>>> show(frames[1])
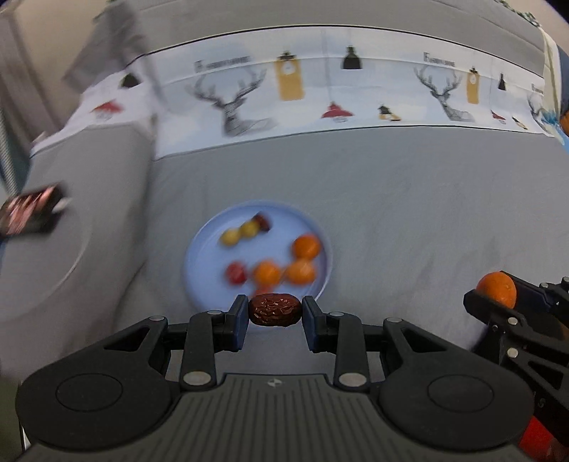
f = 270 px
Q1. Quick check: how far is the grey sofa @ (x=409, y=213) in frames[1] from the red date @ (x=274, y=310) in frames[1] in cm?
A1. Somewhere around 36.6 cm.

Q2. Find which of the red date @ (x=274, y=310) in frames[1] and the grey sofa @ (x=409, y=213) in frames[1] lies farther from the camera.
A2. The grey sofa, by depth.

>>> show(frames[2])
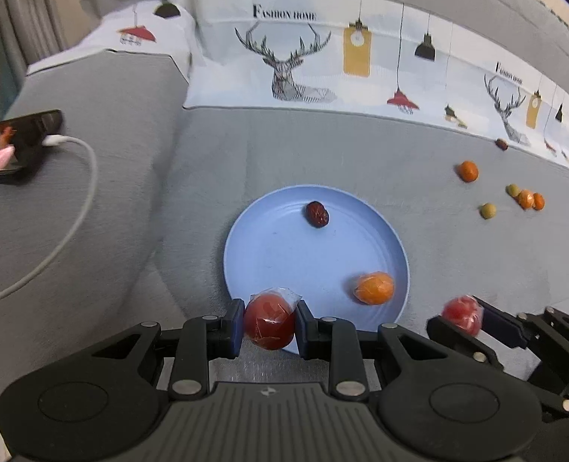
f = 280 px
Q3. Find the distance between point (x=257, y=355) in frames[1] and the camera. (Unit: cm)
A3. Roughly 30.2 cm from the viewpoint.

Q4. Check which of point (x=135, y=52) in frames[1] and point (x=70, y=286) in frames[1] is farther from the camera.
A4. Point (x=135, y=52) in frames[1], by depth.

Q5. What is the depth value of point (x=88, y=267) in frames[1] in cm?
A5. Approximately 24.8 cm.

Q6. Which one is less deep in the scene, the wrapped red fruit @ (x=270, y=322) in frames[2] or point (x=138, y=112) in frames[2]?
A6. It's the wrapped red fruit @ (x=270, y=322) in frames[2].

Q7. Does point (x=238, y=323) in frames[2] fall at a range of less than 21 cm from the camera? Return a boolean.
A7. True

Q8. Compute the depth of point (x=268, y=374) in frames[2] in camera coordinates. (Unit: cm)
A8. About 23.4 cm.

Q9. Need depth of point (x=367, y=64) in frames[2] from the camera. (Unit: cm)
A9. I'd estimate 49.6 cm.

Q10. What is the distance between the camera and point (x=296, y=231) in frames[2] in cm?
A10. About 31.8 cm from the camera.

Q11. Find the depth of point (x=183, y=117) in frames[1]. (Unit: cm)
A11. Around 57.9 cm.

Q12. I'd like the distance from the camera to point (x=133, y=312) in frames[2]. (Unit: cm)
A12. Depth: 21.3 cm.

